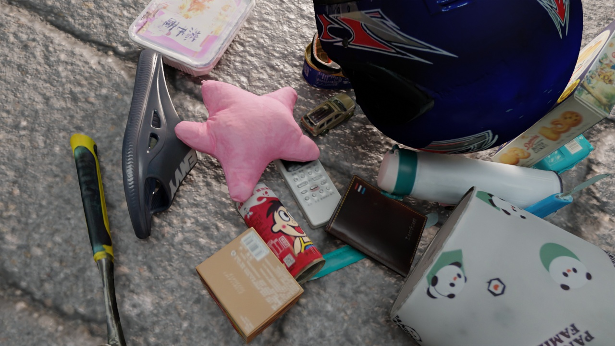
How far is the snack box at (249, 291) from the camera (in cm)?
51.0
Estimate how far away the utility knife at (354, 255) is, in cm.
59.4
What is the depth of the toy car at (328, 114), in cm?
66.4
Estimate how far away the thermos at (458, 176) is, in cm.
58.3
